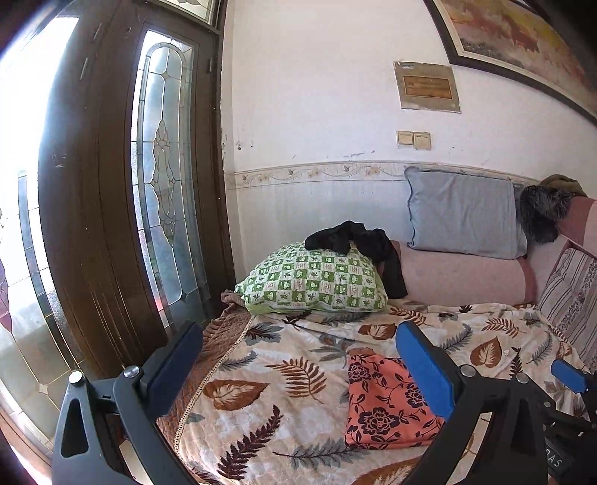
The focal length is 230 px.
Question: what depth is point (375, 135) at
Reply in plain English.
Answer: The distance from the camera to point (375, 135) is 96.3 cm.

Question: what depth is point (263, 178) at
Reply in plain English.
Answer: The distance from the camera to point (263, 178) is 124.4 cm.

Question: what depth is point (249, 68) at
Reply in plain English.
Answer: The distance from the camera to point (249, 68) is 104.2 cm.

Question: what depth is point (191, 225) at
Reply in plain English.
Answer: The distance from the camera to point (191, 225) is 106.8 cm.

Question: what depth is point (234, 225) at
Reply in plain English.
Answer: The distance from the camera to point (234, 225) is 136.0 cm.

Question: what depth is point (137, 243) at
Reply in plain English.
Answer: The distance from the camera to point (137, 243) is 75.7 cm.

